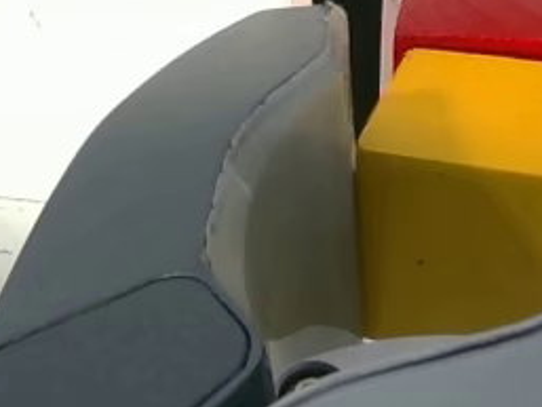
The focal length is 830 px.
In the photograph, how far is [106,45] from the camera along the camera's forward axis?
225 millimetres

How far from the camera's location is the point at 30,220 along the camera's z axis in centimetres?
26.5

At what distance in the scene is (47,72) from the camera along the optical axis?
23.4 cm

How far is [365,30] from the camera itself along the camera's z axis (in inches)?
8.12

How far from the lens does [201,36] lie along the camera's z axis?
21.7 cm

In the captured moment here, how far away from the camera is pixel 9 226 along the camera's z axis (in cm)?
26.8
